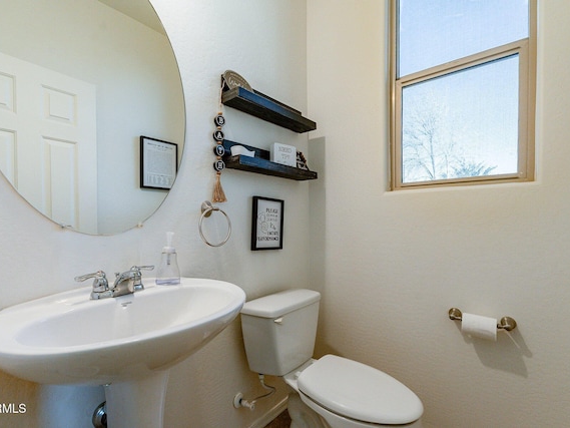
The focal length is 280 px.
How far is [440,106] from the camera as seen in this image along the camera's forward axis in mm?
1445

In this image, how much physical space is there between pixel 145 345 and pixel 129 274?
376 millimetres

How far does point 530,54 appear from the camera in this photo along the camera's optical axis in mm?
1217

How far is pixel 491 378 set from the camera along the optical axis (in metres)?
1.23

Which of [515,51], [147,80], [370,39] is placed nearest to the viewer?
[147,80]

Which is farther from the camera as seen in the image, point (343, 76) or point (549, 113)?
point (343, 76)

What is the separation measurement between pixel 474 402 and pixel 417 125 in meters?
1.33

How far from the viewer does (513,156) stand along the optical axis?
126cm

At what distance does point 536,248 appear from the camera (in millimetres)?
1160

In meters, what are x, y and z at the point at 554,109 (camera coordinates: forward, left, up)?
(1.13, -1.05, 0.41)

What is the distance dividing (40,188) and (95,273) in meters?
0.28

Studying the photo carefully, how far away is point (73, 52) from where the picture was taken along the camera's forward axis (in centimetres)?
83

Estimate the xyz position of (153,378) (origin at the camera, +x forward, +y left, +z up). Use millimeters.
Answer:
(713, 343, -428)

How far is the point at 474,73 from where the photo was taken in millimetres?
1353

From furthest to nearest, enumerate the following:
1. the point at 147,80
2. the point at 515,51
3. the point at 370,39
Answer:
the point at 370,39 → the point at 515,51 → the point at 147,80

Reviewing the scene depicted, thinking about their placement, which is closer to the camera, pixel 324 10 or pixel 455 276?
pixel 455 276

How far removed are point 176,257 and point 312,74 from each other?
142 centimetres

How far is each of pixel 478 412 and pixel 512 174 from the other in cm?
105

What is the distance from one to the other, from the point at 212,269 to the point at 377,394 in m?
0.80

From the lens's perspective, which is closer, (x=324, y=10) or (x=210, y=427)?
(x=210, y=427)

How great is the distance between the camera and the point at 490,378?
4.05 feet

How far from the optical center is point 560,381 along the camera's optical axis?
3.65ft

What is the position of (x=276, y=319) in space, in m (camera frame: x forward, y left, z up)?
(1.20, 0.04, -0.45)
